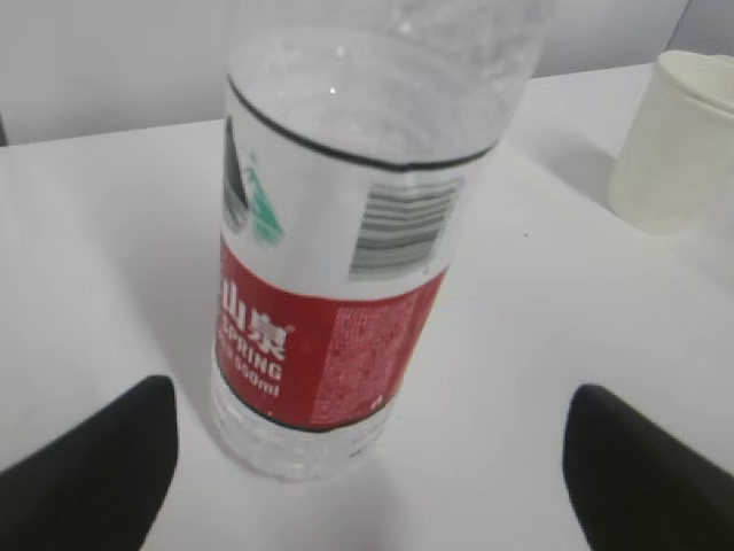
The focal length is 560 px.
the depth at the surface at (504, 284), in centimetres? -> 28.5
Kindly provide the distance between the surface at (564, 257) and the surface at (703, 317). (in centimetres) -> 7.4
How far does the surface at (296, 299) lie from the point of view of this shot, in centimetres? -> 13.1
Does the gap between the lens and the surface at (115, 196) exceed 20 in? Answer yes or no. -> no
